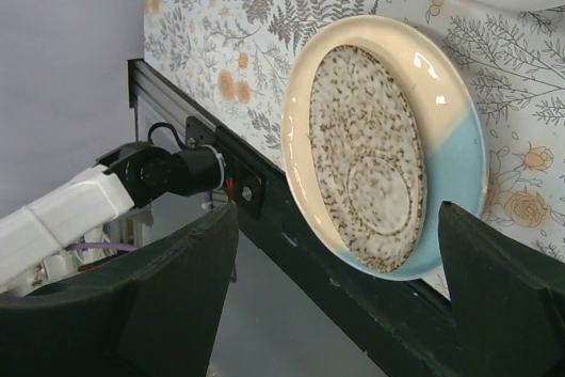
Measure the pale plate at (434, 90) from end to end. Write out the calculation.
Actual size ≈ 19.9 cm
Edges: (370, 16), (396, 279)
Size in pixels = √((396 - 370)² + (279 - 16)²) = 264 px
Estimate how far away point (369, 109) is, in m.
0.315
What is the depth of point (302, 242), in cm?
50.4
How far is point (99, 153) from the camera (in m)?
0.792
